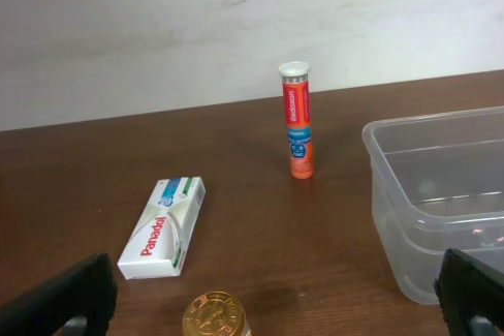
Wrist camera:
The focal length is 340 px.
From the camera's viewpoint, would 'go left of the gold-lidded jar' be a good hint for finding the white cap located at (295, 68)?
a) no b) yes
a
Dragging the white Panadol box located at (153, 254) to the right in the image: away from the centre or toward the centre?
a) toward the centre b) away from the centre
a
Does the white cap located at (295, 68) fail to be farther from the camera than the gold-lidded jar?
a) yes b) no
b
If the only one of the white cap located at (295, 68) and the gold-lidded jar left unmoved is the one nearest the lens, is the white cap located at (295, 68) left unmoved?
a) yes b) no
b
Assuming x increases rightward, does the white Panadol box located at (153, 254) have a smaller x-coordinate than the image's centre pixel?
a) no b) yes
b
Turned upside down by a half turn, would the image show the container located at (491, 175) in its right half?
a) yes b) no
b
